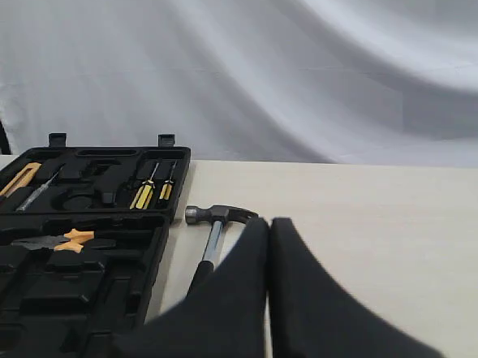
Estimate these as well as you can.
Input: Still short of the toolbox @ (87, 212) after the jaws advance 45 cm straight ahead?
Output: No.
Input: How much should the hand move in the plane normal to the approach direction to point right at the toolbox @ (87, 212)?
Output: You'd move 21.1 cm left and 17.6 cm down.
